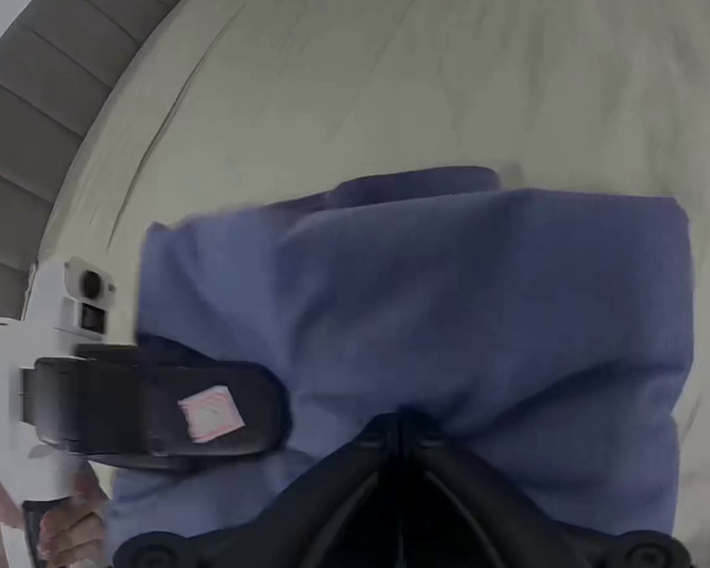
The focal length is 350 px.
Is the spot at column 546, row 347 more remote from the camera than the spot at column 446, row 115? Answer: no
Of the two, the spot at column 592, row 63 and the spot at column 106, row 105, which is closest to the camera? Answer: spot at column 592, row 63
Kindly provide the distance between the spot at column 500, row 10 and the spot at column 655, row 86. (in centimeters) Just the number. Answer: 10.2
